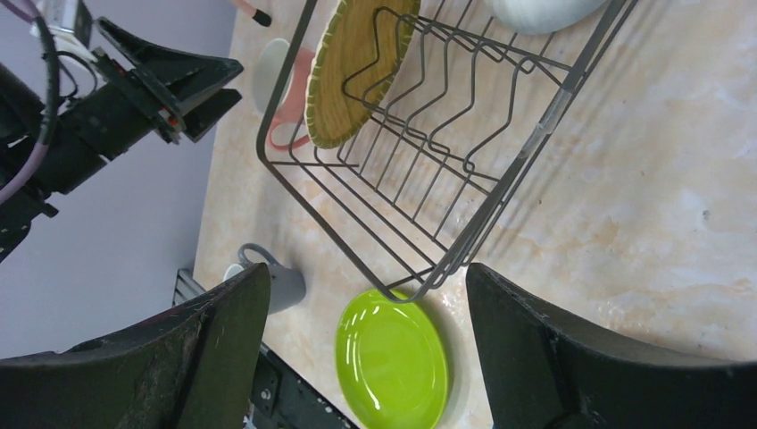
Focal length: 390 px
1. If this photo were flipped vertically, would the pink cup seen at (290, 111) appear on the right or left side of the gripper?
left
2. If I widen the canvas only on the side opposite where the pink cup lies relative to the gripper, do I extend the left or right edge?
right
